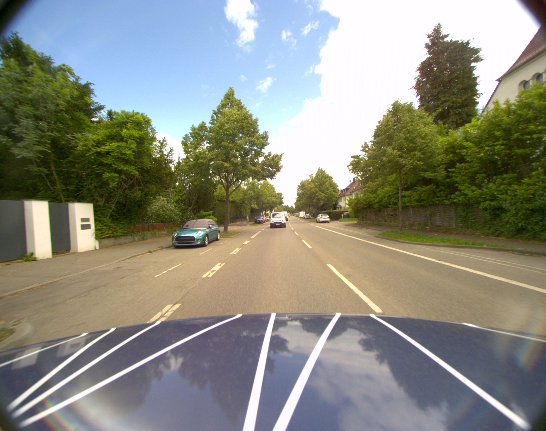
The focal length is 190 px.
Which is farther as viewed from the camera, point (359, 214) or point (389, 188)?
point (359, 214)

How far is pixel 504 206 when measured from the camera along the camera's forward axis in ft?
27.9

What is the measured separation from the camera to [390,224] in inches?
714

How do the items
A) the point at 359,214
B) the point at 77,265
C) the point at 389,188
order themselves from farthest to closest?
the point at 359,214
the point at 389,188
the point at 77,265

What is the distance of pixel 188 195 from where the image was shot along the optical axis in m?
17.6

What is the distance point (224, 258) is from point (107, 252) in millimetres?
5956

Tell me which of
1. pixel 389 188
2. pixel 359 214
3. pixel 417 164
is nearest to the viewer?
pixel 417 164

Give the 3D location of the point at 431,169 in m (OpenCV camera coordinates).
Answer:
(9.21, -2.81, 11.18)

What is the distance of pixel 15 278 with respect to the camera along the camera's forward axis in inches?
210

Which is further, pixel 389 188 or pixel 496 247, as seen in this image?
pixel 389 188

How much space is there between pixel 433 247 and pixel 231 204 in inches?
1024

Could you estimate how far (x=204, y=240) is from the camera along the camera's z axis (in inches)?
388

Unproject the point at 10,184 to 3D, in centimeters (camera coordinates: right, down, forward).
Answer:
(-1196, -152, 869)

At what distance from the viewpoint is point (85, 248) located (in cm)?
854

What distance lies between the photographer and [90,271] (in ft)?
20.3

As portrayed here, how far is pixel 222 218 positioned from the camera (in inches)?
1148

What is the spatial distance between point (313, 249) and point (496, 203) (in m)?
8.72

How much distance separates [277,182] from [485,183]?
1310 centimetres

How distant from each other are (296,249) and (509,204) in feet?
30.7

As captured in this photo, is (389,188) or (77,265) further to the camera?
(389,188)

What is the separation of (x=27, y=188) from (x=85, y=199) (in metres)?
2.84

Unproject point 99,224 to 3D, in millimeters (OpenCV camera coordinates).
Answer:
(-8549, 312, 9394)

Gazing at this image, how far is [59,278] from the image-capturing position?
5.51 meters
